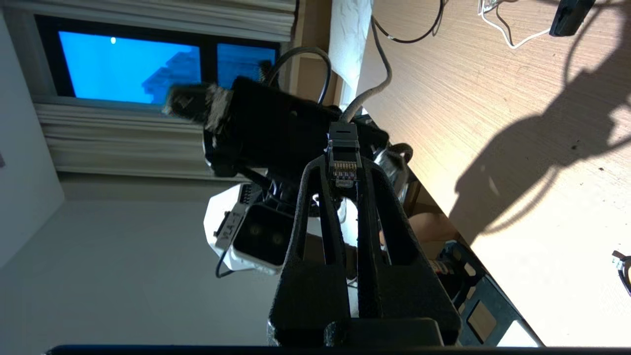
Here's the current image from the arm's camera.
Pick the nearer of the spot at pixel (79, 186) and the spot at pixel (397, 20).
the spot at pixel (397, 20)
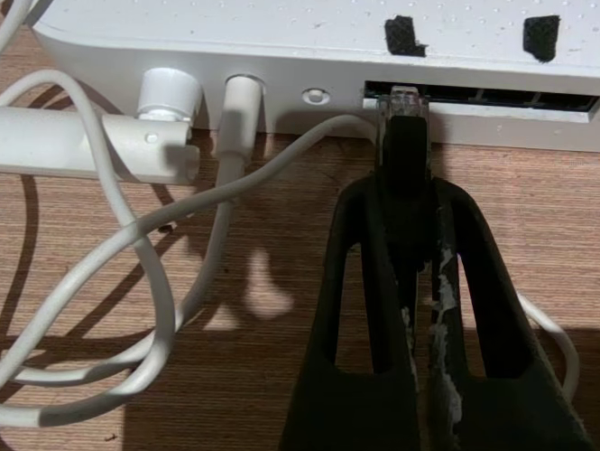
Pick the nearer of the spot at pixel (226, 150) and the spot at pixel (584, 142).
the spot at pixel (226, 150)
